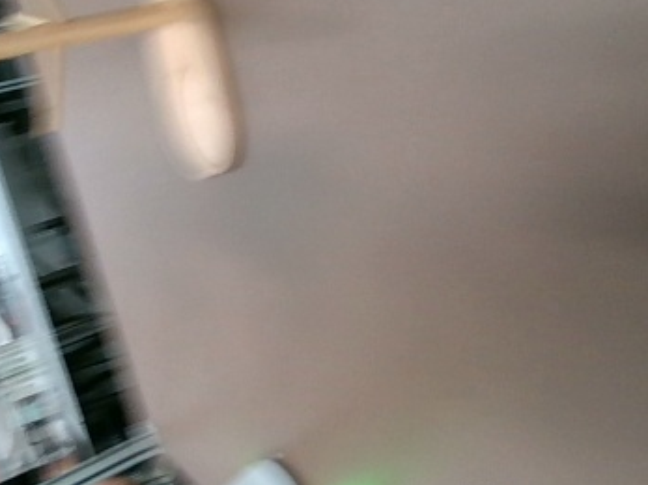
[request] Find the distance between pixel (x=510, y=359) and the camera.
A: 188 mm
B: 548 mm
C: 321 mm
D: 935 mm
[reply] B
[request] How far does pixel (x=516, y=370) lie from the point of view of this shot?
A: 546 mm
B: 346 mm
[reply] A
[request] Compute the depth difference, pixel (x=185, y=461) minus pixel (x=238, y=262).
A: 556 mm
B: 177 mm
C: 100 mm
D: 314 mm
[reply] A
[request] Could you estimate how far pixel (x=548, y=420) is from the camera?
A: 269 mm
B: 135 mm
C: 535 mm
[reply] C
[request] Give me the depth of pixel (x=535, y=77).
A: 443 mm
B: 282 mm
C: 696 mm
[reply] A
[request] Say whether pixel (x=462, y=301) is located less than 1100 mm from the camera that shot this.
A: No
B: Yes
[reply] B
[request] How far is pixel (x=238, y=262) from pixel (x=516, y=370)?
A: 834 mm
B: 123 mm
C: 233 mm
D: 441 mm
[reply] D
